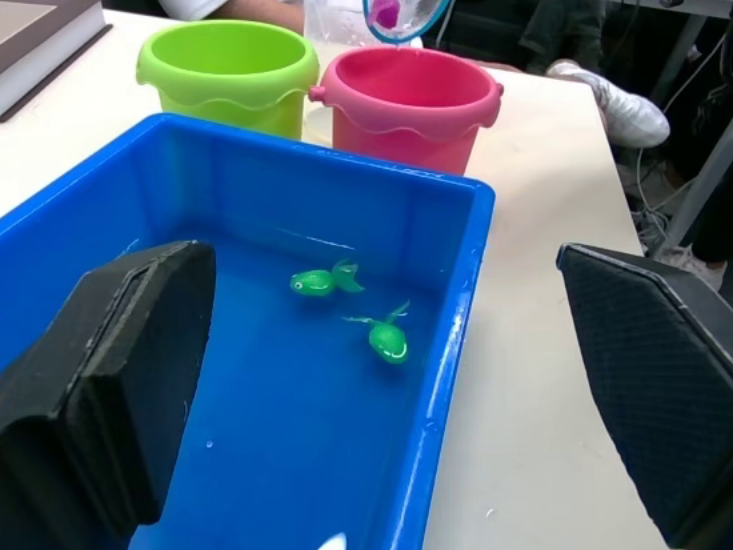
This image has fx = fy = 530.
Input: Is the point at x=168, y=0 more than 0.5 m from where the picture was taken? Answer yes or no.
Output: yes
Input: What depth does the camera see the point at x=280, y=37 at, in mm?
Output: Somewhere near 371 mm.
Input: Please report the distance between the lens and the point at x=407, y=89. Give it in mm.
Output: Maybe 371 mm.
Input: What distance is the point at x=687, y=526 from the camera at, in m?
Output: Roughly 0.064 m from the viewpoint.
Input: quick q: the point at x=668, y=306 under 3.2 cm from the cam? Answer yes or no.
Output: no
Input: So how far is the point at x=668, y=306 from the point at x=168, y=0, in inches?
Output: I get 37.7 in.
